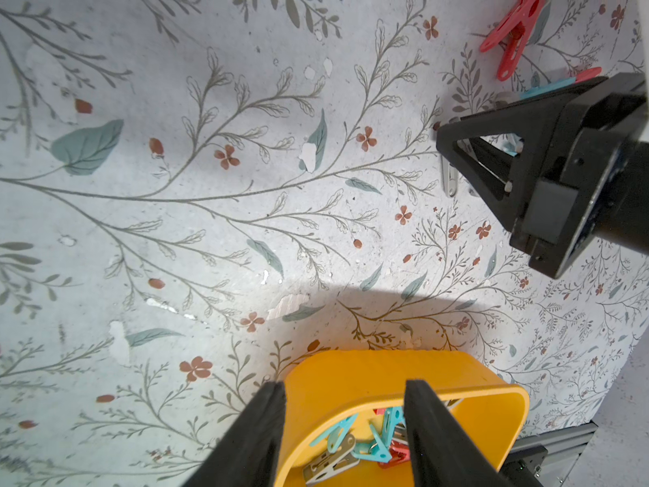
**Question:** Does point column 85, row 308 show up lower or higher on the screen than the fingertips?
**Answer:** Higher.

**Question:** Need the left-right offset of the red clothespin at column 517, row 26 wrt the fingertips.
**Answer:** 11.7 cm to the right.

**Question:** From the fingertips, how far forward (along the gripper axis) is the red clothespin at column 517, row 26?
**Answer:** Approximately 17.1 cm.

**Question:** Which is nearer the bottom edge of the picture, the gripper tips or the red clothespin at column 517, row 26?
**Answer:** The gripper tips.

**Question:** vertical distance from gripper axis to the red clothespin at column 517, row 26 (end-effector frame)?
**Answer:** 12.8 cm up.

